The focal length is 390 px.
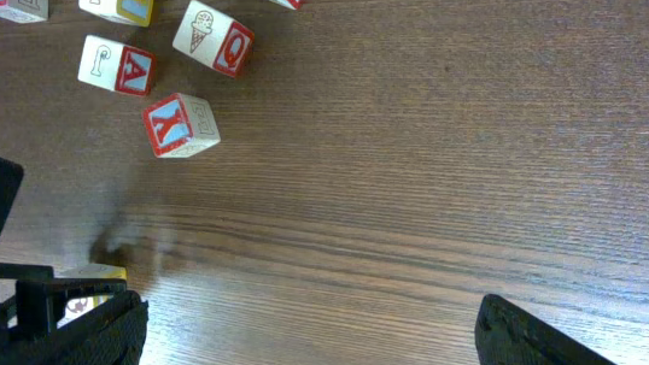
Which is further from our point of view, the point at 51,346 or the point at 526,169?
the point at 526,169

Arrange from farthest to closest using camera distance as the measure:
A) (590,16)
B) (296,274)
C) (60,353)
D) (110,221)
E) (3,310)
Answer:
(110,221), (296,274), (590,16), (3,310), (60,353)

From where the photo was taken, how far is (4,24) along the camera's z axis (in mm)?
295

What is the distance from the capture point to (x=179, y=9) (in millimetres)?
255

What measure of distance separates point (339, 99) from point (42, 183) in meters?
0.24

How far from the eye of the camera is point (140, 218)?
0.27 meters

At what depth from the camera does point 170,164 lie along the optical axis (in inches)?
10.38

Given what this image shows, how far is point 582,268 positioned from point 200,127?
22.2cm

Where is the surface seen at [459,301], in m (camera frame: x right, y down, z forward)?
(0.075, 0.066, 0.222)

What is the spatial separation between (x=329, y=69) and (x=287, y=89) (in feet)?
0.10

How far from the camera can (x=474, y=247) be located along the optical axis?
0.22 metres

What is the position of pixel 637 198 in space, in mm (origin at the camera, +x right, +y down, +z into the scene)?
(154, 8, 198)

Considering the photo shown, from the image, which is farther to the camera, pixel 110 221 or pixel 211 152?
pixel 110 221

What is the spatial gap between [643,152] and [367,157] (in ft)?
0.45

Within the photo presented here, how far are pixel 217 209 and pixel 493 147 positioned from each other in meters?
0.17

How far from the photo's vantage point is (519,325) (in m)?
0.08

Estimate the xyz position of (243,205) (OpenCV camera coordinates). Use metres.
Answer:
(-0.053, 0.015, 0.252)

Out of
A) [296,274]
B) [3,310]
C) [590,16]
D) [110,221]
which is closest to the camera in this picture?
[3,310]

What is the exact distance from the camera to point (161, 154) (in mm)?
230

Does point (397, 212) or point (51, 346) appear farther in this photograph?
point (397, 212)

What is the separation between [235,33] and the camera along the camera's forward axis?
0.728ft

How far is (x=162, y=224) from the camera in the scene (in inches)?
10.56

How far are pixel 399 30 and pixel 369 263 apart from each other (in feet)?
0.44
